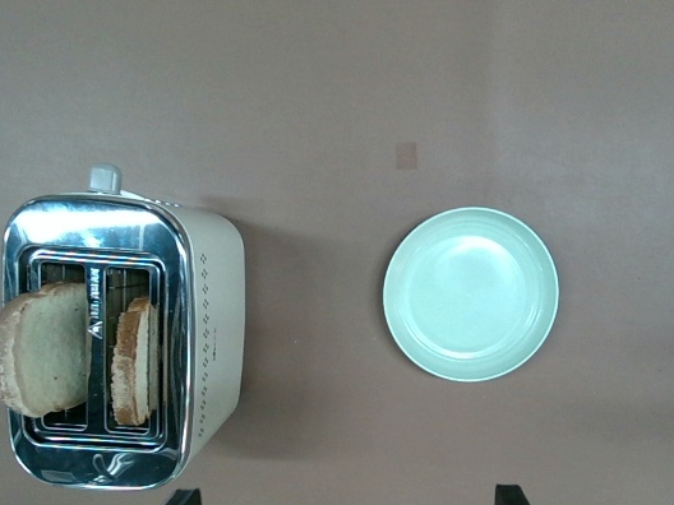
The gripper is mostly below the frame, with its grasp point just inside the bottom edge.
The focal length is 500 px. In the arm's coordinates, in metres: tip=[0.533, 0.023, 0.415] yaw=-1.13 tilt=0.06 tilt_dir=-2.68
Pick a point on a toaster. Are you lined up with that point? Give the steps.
Toaster: pixel (121, 242)
Going straight down, the gripper lands at: (374, 311)
Error right in the image ≈ -0.194 m
Error up in the image ≈ 0.085 m
Image right, in the arm's axes = (cos(yaw), sin(yaw)) = (cos(-1.13), sin(-1.13)) = (0.427, -0.904)
Image up, in the arm's axes = (-sin(yaw), cos(yaw)) = (0.904, 0.427)
Move = error right * image right + error up * image up = -0.194 * (0.427, -0.904) + 0.085 * (0.904, 0.427) = (-0.006, 0.212) m
Target = tip + move = (0.533, 0.023) + (-0.006, 0.212) = (0.527, 0.235) m
Distance to move = sqrt((-0.006)^2 + 0.212^2) = 0.212 m
Lined up (within 0.02 m)? 0.212 >= 0.02, so no
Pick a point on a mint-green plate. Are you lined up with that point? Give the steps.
Mint-green plate: pixel (471, 279)
Going straight down, the gripper lands at: (374, 311)
Error right in the image ≈ 0.114 m
Error up in the image ≈ 0.035 m
Image right, in the arm's axes = (cos(yaw), sin(yaw)) = (cos(-1.13), sin(-1.13)) = (0.427, -0.904)
Image up, in the arm's axes = (-sin(yaw), cos(yaw)) = (0.904, 0.427)
Move = error right * image right + error up * image up = 0.114 * (0.427, -0.904) + 0.035 * (0.904, 0.427) = (0.080, -0.088) m
Target = tip + move = (0.533, 0.023) + (0.080, -0.088) = (0.613, -0.065) m
Distance to move = sqrt(0.080^2 + (-0.088)^2) = 0.119 m
Lined up (within 0.02 m)? 0.119 >= 0.02, so no
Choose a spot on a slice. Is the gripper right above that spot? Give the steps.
Slice: pixel (40, 344)
Going straight down, the gripper lands at: (374, 311)
Error right in the image ≈ -0.254 m
Error up in the image ≈ 0.008 m, after correcting for the viewing angle (in raw pixels, the point is below the landing spot)
Image right, in the arm's axes = (cos(yaw), sin(yaw)) = (cos(-1.13), sin(-1.13)) = (0.427, -0.904)
Image up, in the arm's axes = (-sin(yaw), cos(yaw)) = (0.904, 0.427)
Move = error right * image right + error up * image up = -0.254 * (0.427, -0.904) + 0.008 * (0.904, 0.427) = (-0.101, 0.233) m
Target = tip + move = (0.533, 0.023) + (-0.101, 0.233) = (0.432, 0.256) m
Distance to move = sqrt((-0.101)^2 + 0.233^2) = 0.254 m
Lined up (within 0.02 m)? 0.254 >= 0.02, so no
